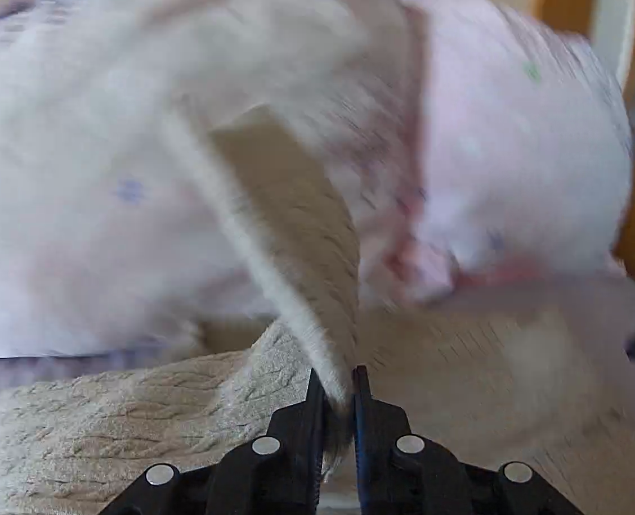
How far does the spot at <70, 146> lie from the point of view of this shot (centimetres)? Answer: 19.0 centimetres.
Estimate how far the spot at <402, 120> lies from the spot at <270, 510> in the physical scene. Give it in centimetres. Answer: Just about 33.1 centimetres.
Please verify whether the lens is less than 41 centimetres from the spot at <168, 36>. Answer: Yes
